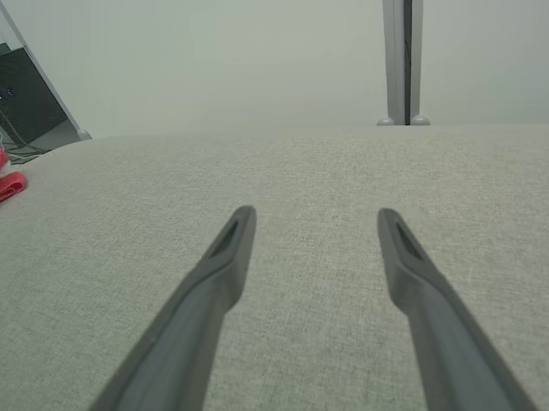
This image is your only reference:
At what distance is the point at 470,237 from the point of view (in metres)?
0.191

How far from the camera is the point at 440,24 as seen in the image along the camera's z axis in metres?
0.490

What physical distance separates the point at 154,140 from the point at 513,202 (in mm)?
474

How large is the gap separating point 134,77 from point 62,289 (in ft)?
2.404

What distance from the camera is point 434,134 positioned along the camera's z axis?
325 millimetres

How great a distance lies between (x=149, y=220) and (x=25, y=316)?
112 mm

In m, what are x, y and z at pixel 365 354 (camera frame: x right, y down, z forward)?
(0.047, 0.077, 0.156)

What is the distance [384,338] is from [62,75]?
1.131m

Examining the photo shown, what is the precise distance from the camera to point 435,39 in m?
0.508

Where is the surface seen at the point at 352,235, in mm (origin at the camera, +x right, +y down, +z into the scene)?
(56, 22, 221)

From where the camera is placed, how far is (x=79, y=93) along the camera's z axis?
3.200 ft

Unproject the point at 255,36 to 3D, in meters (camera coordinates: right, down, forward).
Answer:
(-0.039, -0.348, 0.639)

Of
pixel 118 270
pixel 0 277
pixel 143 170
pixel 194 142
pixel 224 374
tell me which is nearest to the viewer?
pixel 224 374

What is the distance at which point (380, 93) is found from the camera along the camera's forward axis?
60.1cm

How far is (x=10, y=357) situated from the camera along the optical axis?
0.227 meters

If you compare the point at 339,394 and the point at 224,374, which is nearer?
the point at 339,394

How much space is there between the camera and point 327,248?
217mm

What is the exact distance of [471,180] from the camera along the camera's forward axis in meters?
0.236

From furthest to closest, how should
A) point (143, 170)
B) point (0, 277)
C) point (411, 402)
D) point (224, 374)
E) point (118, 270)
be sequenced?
1. point (143, 170)
2. point (0, 277)
3. point (118, 270)
4. point (224, 374)
5. point (411, 402)

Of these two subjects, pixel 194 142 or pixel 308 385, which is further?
pixel 194 142

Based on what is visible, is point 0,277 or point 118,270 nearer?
point 118,270

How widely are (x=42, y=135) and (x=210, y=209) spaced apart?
84.08 inches

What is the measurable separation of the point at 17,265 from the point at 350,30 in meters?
0.586
